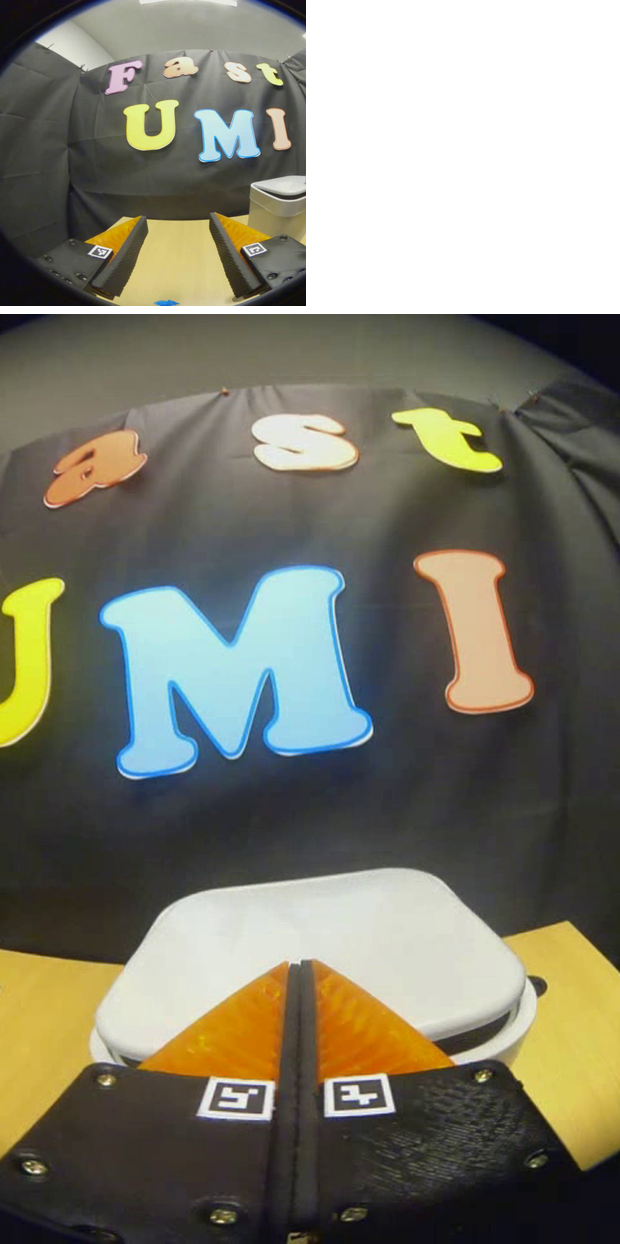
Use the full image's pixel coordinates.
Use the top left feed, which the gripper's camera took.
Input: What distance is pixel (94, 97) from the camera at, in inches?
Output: about 35.9 in
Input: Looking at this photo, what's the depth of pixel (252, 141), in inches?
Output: about 24.6 in
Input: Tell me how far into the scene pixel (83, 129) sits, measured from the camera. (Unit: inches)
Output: about 35.7 in
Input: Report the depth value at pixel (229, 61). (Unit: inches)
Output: about 26.8 in
